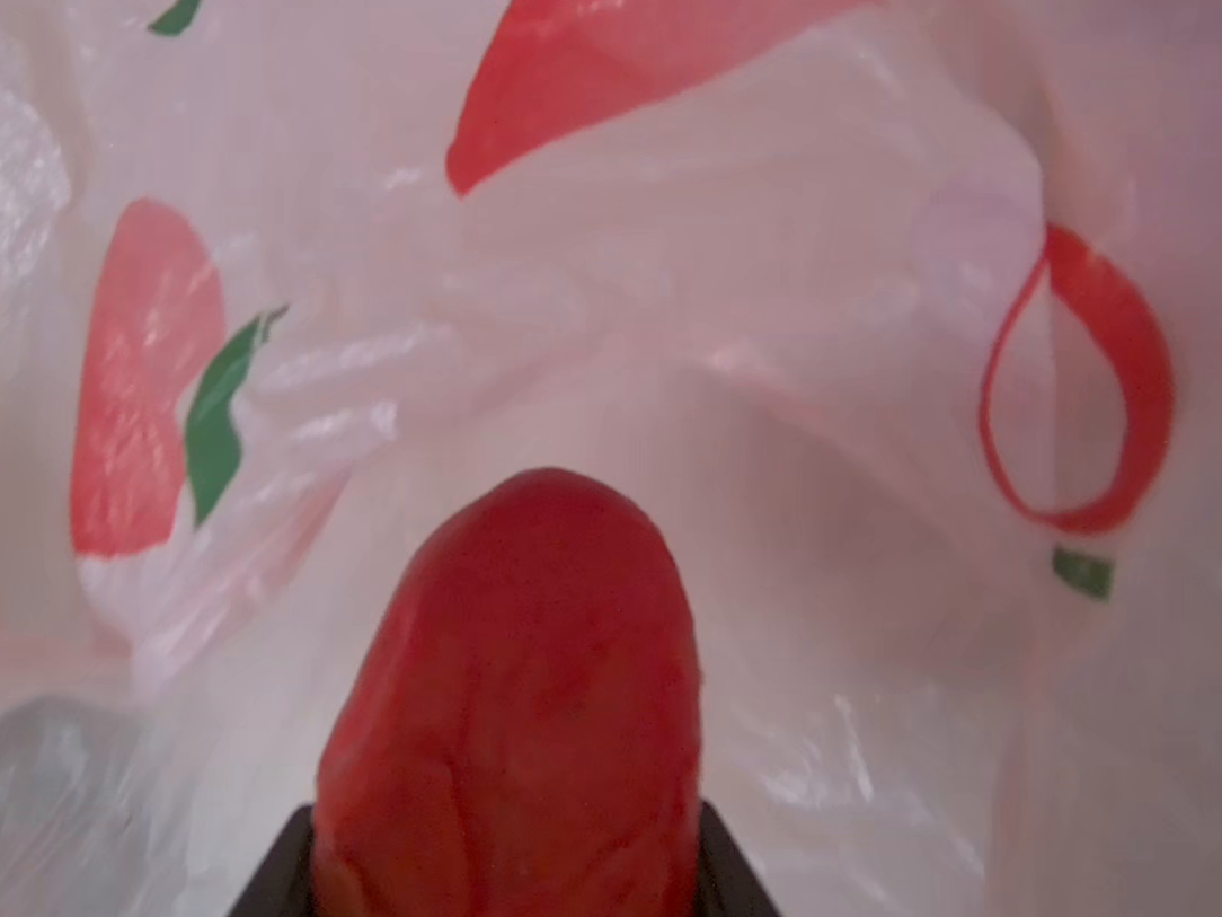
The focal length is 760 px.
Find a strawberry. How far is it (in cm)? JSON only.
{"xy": [504, 814], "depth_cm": 7.6}
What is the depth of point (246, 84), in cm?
13.4
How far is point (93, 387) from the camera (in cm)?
15.1
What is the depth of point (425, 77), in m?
0.122
